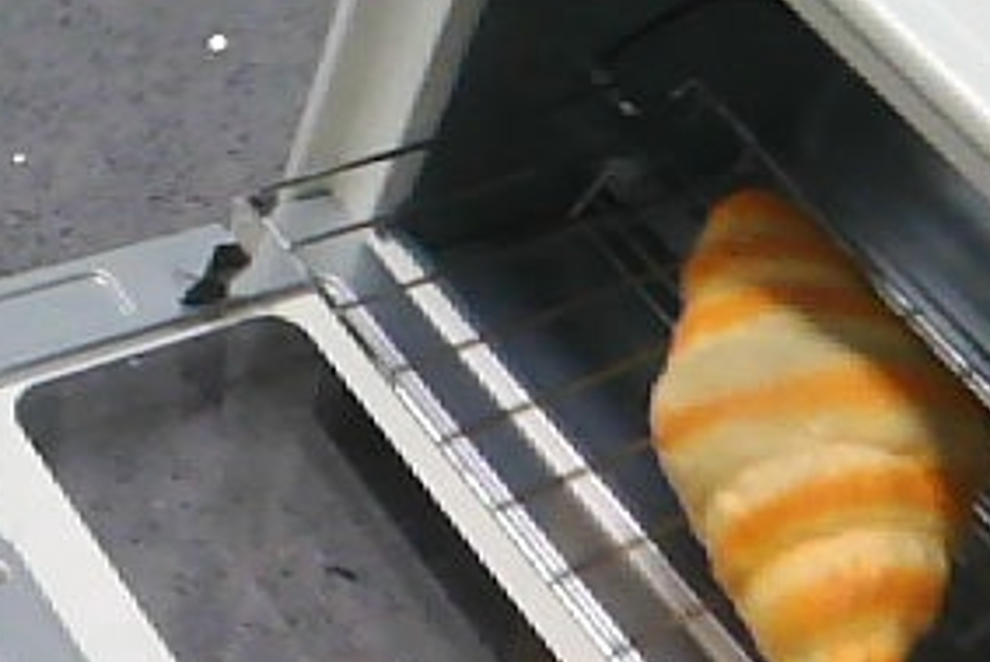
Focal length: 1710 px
The length of the bread is about 10.3 centimetres.
The bread appears at a camera distance of 38.5 centimetres.
The width across the bread works out to 6.7 centimetres.
